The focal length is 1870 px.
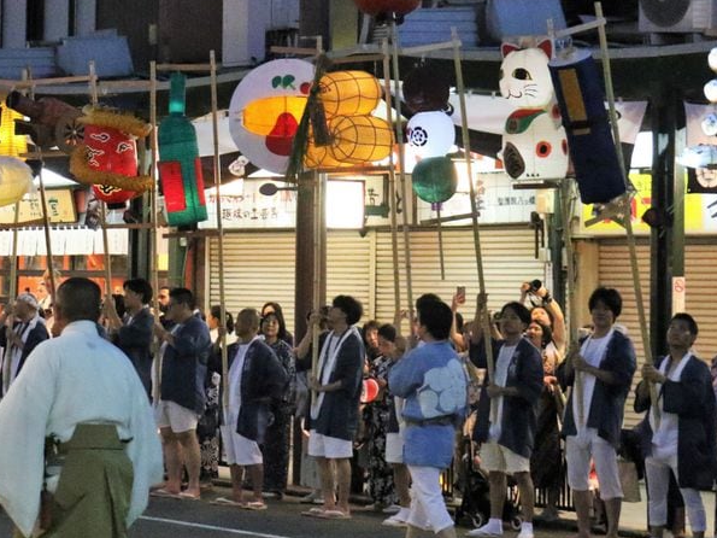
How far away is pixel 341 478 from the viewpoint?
16809mm

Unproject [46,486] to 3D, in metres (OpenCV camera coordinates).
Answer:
(-1.38, 0.96, 8.22)

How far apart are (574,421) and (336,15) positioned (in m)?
10.8

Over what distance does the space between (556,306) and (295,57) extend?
351 centimetres

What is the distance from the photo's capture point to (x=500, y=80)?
53.2ft

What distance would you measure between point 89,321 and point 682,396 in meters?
6.86

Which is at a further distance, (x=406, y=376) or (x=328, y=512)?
(x=328, y=512)

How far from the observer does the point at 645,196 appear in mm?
19849

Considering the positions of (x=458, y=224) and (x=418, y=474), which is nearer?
(x=418, y=474)

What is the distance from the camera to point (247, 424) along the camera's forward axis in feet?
57.2

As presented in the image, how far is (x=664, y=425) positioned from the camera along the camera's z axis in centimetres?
1472

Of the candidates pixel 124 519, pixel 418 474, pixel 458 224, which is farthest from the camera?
pixel 458 224

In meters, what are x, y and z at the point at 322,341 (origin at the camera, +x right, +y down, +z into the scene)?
(-0.34, 0.69, 17.81)

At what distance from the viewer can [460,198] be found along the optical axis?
21776mm

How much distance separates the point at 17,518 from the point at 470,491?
8817 mm

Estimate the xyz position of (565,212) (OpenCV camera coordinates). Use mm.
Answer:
(2142, -581, 19564)

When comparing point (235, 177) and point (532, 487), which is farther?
point (235, 177)

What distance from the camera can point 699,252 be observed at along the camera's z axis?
2022 cm

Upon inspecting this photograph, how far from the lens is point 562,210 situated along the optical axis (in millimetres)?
20680

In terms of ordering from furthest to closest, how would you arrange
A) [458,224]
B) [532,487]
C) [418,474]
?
[458,224] → [532,487] → [418,474]

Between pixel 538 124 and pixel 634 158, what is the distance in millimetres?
4215

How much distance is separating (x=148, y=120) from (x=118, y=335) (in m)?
3.90

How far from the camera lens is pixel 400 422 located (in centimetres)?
1572
